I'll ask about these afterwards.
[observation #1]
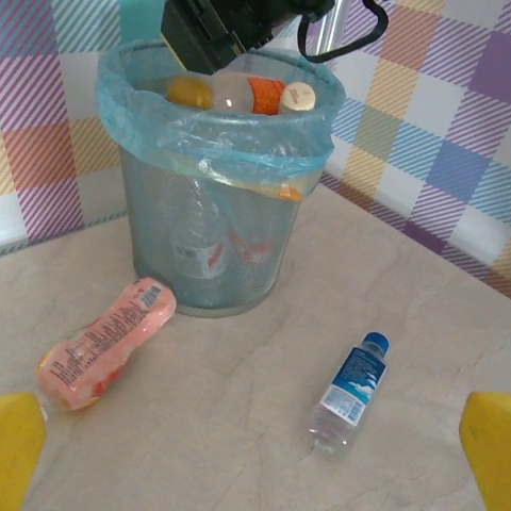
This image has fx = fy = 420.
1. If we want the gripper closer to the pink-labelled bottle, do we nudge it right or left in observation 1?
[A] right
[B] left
B
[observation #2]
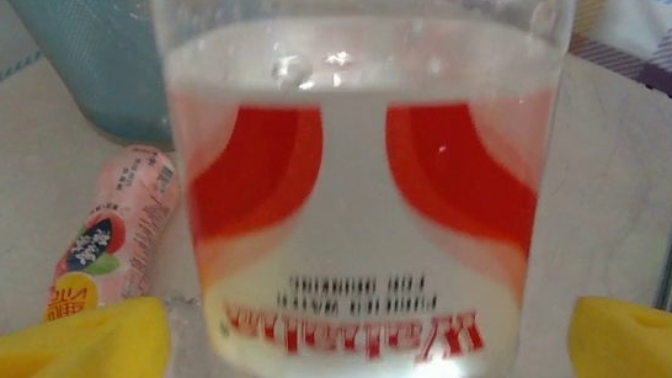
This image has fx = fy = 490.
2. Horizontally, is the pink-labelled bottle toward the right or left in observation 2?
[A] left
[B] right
A
